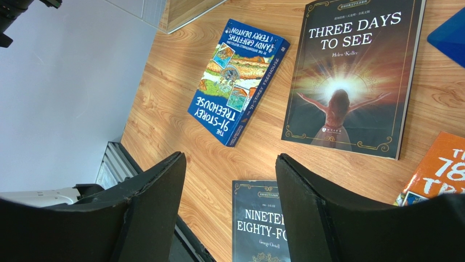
Coming at the orange book seen at (x=438, y=178) from the same side as the blue book seen at (x=251, y=49): is that the left or right in the camera image?
left
Would the orange book seen at (x=438, y=178) need a longer hook than the blue book seen at (x=251, y=49) to pull it in to the camera?
no
Seen from the reverse side of a transparent slide of this photo, which side of the orange book seen at (x=438, y=178) is the blue book seen at (x=251, y=49) on: left or right?
right
Treating the picture as a map oriented with north at the top, which is further south: the dark book seen at (x=346, y=113) or the blue book seen at (x=251, y=49)?
the dark book
If you guide a person facing the camera toward the dark book seen at (x=346, y=113) by clock directions, with 12 straight ahead, is it closer to 9 o'clock or 3 o'clock?
9 o'clock
Should a stitched panorama frame go on the right or left edge to reveal more space on the dark book seen at (x=346, y=113)'s side of the gripper?
right
